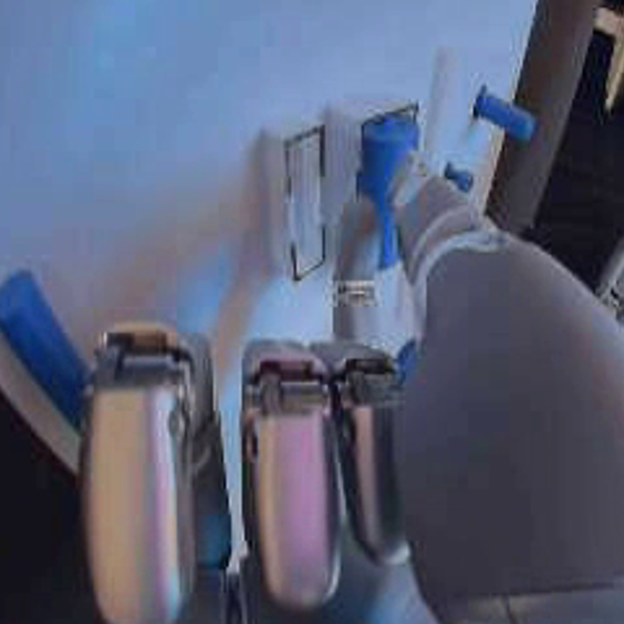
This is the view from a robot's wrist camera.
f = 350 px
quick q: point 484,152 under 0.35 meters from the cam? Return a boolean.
true
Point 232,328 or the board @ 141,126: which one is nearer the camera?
the board @ 141,126
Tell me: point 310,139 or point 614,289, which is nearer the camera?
point 310,139
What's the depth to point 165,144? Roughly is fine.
approx. 0.11 meters
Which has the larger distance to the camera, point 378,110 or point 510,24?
point 510,24
